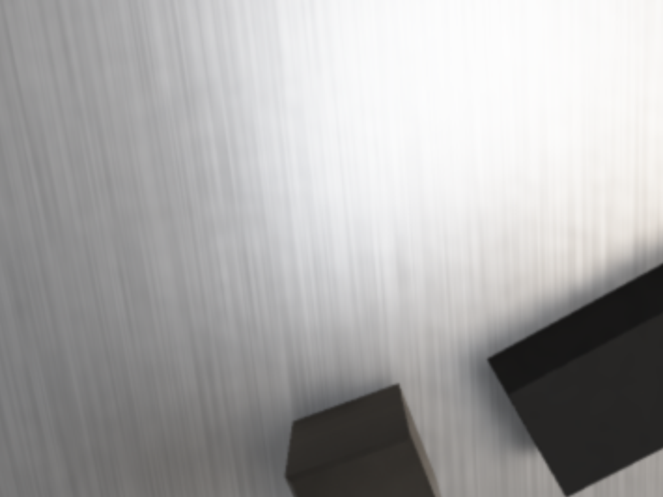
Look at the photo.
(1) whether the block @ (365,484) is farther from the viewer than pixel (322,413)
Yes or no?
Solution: no
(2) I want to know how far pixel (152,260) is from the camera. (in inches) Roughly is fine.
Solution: 9 in
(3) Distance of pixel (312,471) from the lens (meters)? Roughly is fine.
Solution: 0.20 m
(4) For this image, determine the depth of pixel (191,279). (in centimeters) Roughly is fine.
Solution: 22 cm
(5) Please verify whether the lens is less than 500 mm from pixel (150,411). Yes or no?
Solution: yes
